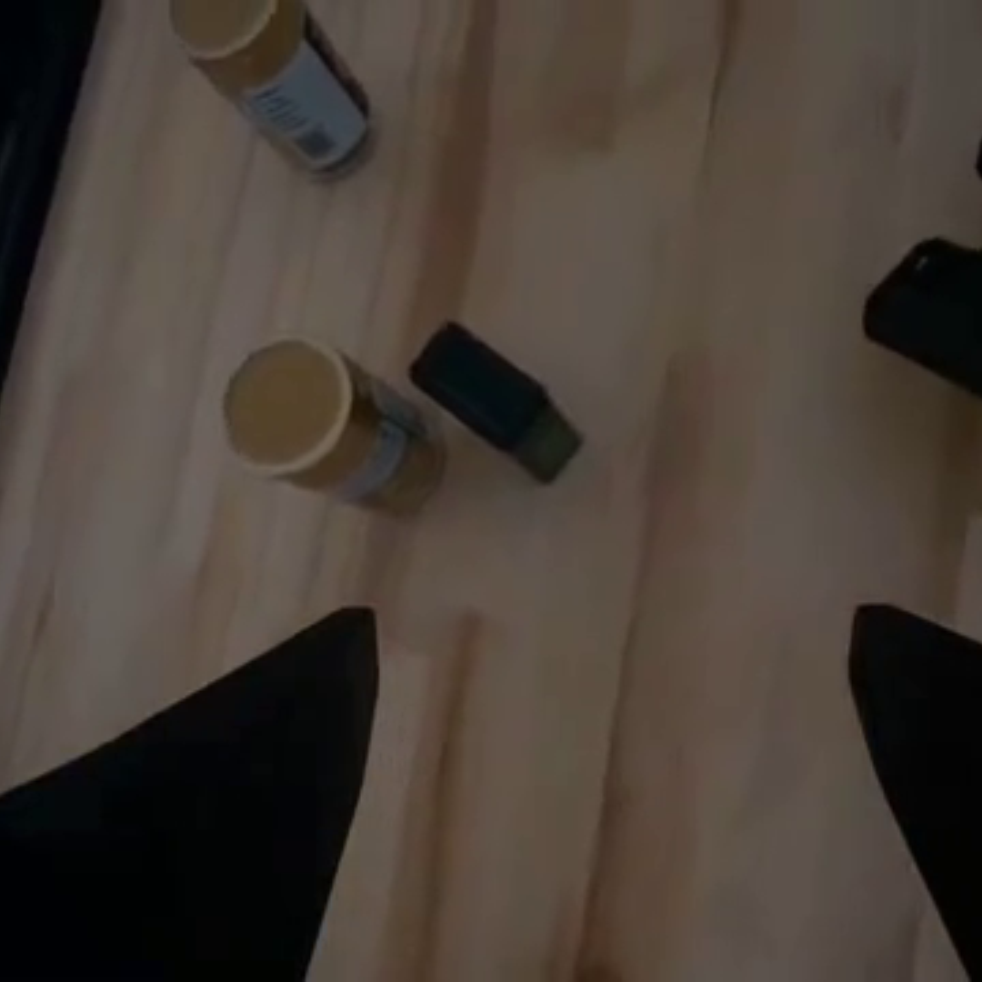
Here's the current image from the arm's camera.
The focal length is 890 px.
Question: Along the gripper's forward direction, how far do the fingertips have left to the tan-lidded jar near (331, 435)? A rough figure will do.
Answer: 23 cm

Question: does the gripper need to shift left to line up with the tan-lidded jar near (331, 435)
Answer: Yep

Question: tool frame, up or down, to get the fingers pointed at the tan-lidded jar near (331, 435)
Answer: Down

